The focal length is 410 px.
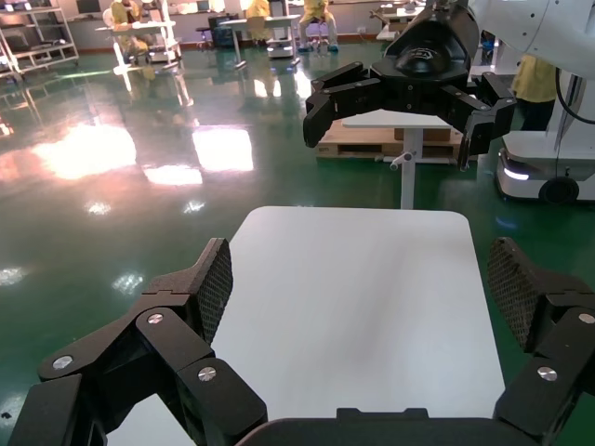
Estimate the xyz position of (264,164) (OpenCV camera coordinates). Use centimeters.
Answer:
(-25.6, -46.3, 326.8)

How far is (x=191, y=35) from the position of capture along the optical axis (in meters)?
6.24

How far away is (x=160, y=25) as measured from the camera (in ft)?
18.91

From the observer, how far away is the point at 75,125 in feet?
13.42

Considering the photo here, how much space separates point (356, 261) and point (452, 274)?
20.8 cm

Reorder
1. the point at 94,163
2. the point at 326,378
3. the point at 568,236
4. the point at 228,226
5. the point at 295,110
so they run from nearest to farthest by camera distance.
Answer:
the point at 326,378 → the point at 568,236 → the point at 228,226 → the point at 94,163 → the point at 295,110

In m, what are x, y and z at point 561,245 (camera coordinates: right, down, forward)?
(1.329, 0.115, 1.926)

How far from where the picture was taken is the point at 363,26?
18.456 feet

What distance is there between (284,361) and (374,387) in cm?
15.3

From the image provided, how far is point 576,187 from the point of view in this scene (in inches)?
82.54

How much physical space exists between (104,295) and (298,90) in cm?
357.2

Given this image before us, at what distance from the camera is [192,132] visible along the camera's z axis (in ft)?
12.71

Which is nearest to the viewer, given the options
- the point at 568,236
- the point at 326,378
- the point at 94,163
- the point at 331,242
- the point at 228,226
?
the point at 326,378

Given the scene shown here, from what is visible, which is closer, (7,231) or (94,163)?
(7,231)

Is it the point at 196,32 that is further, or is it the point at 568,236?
the point at 196,32

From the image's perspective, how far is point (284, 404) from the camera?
0.61 meters

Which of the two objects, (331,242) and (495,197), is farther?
(495,197)

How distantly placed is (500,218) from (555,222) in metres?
0.28

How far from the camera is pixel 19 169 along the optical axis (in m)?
3.32

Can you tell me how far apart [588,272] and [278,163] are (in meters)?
2.23

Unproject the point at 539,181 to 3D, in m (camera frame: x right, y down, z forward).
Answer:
(1.360, -0.233, 2.169)

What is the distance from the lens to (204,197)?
9.405 feet

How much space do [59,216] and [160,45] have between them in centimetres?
421.5
